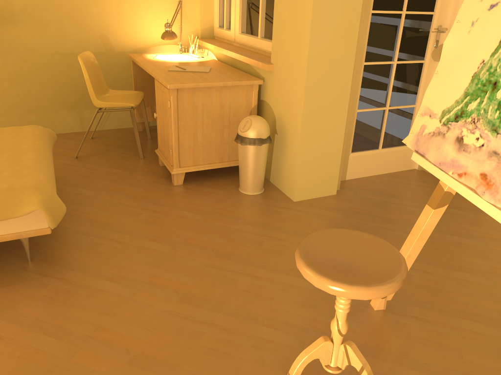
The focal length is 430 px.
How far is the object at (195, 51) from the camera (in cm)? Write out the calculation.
Edges: (187, 53), (204, 53)
True size ~ 15.6 cm
Size in the image = 204 - 187 = 17 px
Distance from the camera = focal length * true size / size in the image = 430 * 15.6 / 17 = 394.6 cm
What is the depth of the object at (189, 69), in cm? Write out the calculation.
Edges: (169, 68), (210, 70)
True size ~ 31.2 cm
Size in the image = sqrt((210 - 169)**2 + (70 - 68)**2) = 41 px
Distance from the camera = focal length * true size / size in the image = 430 * 31.2 / 41 = 327.2 cm
